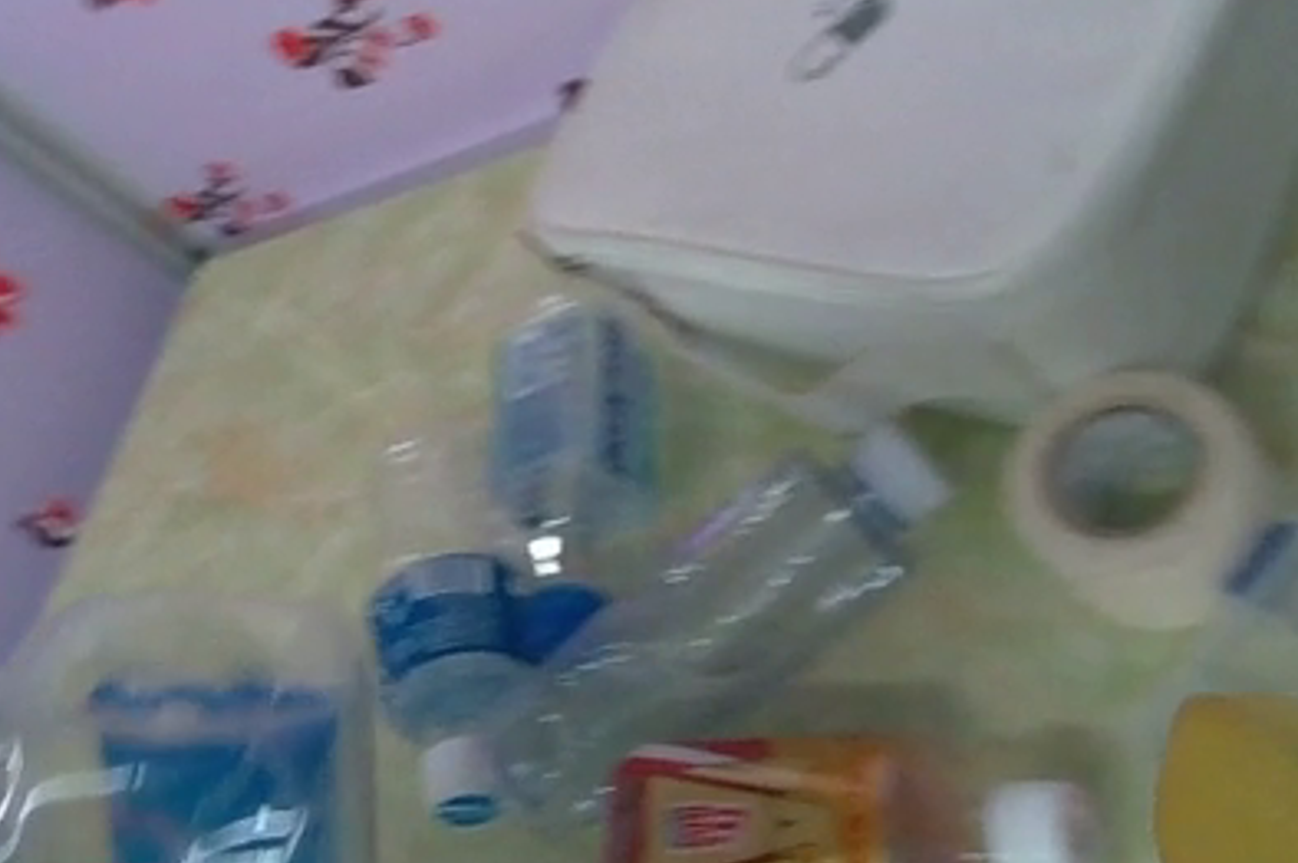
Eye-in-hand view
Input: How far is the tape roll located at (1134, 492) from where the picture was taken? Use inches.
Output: Roughly 14.2 in
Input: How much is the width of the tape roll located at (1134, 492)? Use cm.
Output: Roughly 6.6 cm
